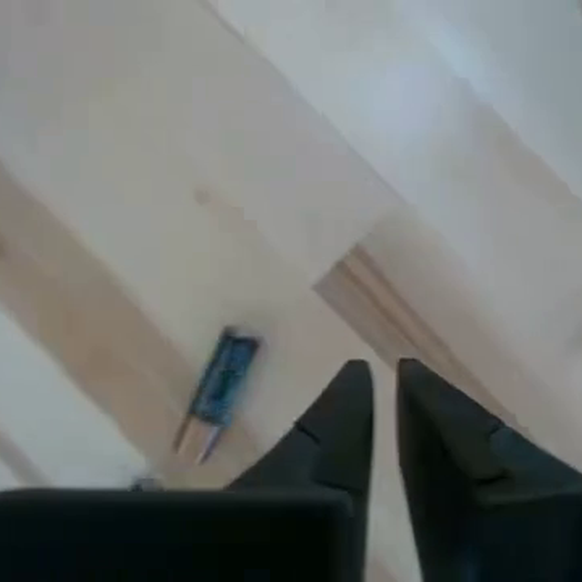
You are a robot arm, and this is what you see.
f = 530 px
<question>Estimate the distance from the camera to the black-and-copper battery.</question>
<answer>about 0.193 m</answer>
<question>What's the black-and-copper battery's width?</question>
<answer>about 0.015 m</answer>
